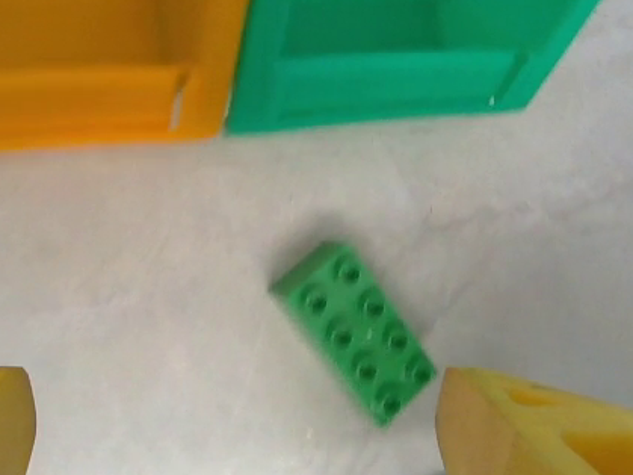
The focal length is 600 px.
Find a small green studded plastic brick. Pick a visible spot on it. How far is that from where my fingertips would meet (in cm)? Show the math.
Where the fingertips would meet: at (236, 400), depth ≈ 9.3 cm
Small green studded plastic brick: at (333, 295), depth ≈ 21.4 cm
Forward = object depth − fingertip depth = 21.4 − 9.3 = 12.1 cm
Right of the fingertips ≈ 3.6 cm
Down from the fingertips ≈ 0.8 cm
Total distance = √(forward² + right² + down²) = √(12.1² + 3.6² + 0.8²) = 12.6 cm
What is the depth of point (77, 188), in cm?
21.0
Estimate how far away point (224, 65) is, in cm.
17.0
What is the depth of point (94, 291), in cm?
21.0
